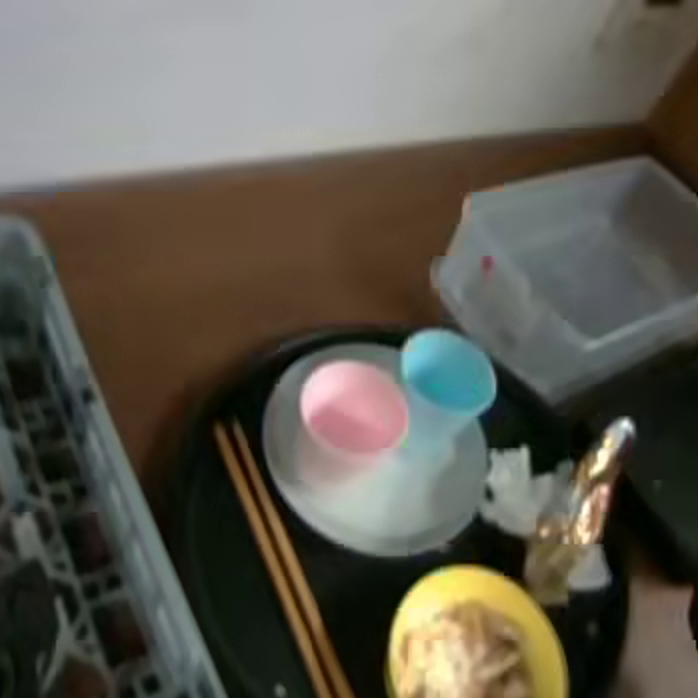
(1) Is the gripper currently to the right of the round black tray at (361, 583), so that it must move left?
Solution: Yes.
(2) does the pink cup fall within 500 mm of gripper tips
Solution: Yes.
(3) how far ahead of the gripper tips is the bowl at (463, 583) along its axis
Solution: ~270 mm.
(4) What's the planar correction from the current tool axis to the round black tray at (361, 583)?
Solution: Left by 12 mm, down by 280 mm.
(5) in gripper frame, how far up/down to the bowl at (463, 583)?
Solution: Down by 269 mm.
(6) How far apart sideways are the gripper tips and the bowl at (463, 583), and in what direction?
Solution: Right by 61 mm.
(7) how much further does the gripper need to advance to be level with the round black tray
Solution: ~281 mm.
